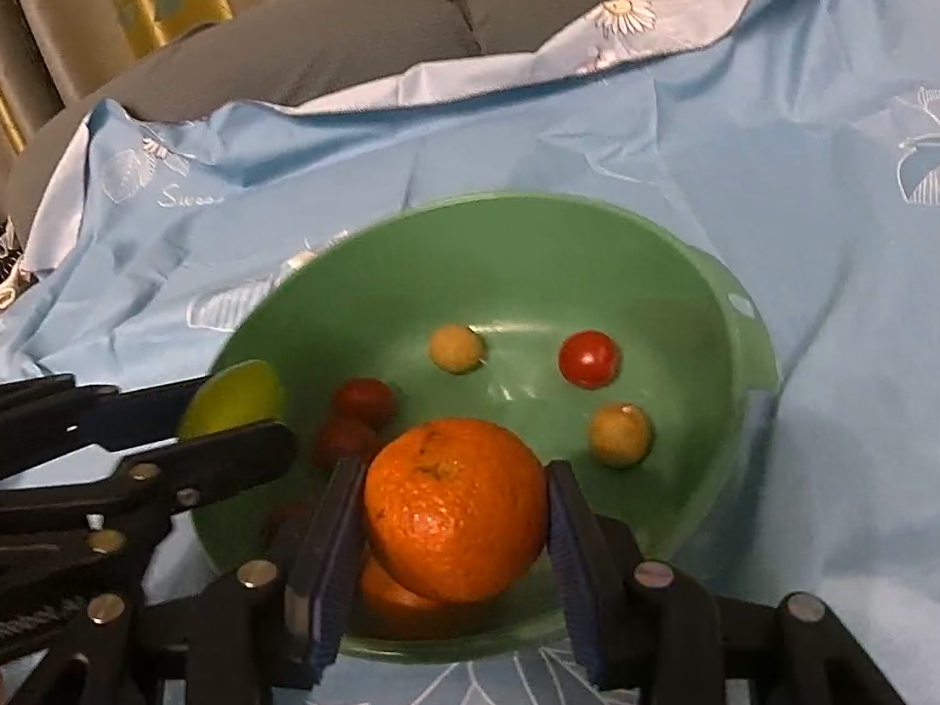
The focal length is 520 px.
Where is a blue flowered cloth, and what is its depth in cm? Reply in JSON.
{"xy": [823, 130], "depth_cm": 36.8}
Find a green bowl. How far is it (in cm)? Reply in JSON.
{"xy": [525, 269], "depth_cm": 25.2}
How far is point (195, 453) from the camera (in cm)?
12.0
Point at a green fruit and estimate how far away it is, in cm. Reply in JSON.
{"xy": [246, 392], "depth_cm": 14.9}
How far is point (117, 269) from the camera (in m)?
0.473
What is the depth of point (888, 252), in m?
0.254
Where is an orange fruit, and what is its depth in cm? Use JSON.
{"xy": [455, 495], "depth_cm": 9.9}
